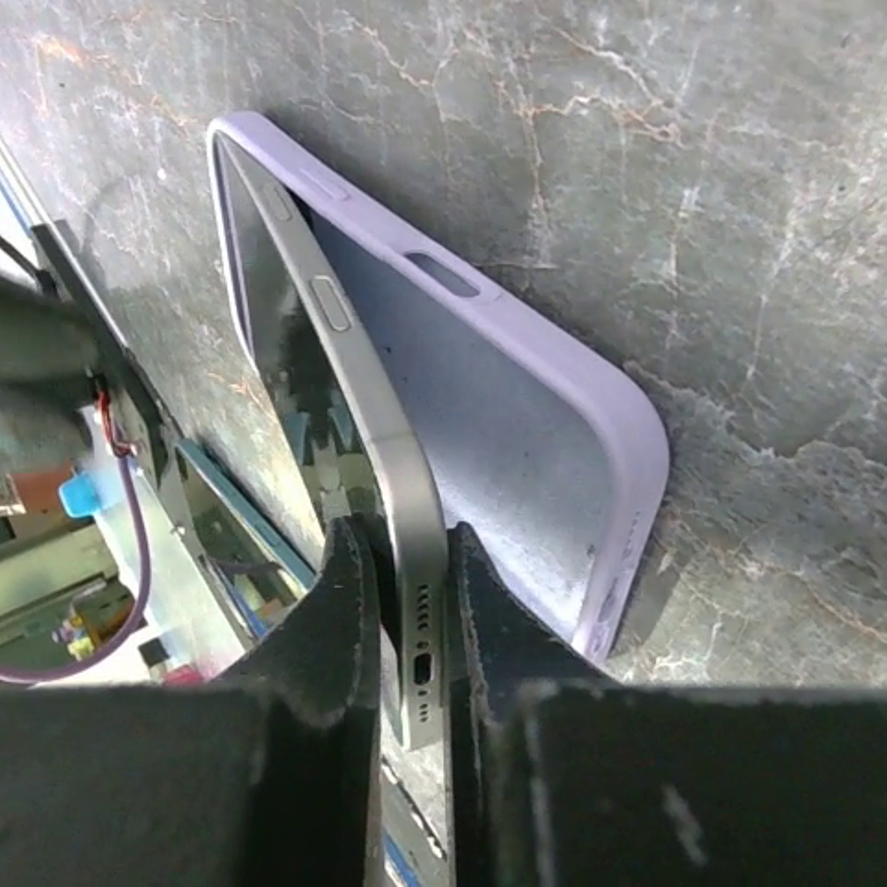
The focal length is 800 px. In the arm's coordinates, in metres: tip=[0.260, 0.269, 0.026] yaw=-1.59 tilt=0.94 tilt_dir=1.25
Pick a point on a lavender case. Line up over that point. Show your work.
Lavender case: at (534, 424)
Spot straight below the gripper: (490, 500)
Gap right in the picture ≈ 0.011 m
Gap up in the picture ≈ 0.025 m
Picture right, in the arm's axes = (cos(yaw), sin(yaw)) = (cos(-1.59), sin(-1.59)) = (-0.019, -1.000)
Picture up, in the arm's axes = (-sin(yaw), cos(yaw)) = (1.000, -0.019)
Move = gap right × picture right + gap up × picture up = 0.011 × (-0.019, -1.000) + 0.025 × (1.000, -0.019) = (0.025, -0.011) m
New position = tip + move = (0.260, 0.269) + (0.025, -0.011) = (0.285, 0.258) m
Length of the move = √(0.025² + (-0.011)²) = 0.027 m
Already lined up (within 0.02 m)? 0.027 ≥ 0.02, so no
